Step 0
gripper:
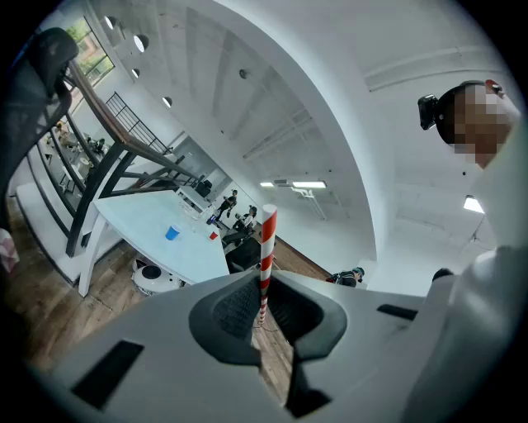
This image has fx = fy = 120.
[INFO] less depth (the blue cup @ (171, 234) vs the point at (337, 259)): The blue cup @ (171, 234)
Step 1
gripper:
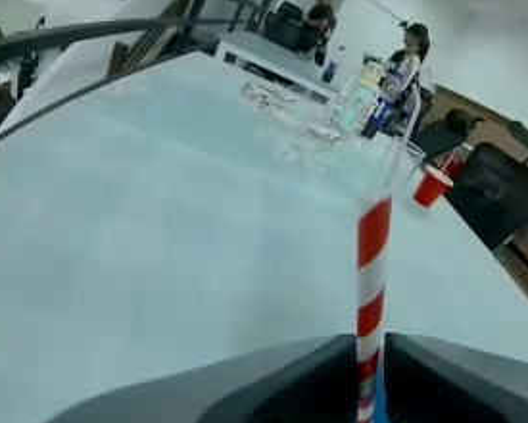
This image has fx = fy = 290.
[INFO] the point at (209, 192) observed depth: 1.2 feet
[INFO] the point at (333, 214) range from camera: 1.4 feet
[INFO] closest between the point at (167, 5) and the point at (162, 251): The point at (162, 251)
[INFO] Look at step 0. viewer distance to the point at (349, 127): 3.1 feet
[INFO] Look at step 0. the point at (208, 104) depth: 14.0 feet
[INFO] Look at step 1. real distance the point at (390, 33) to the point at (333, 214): 20.5 feet
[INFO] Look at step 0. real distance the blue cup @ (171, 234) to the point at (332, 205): 15.8 feet
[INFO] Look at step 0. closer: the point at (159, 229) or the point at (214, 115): The point at (159, 229)
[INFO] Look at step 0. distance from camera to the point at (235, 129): 16.1 feet
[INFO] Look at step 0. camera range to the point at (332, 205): 14.1 feet
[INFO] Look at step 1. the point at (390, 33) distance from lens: 16.2 feet
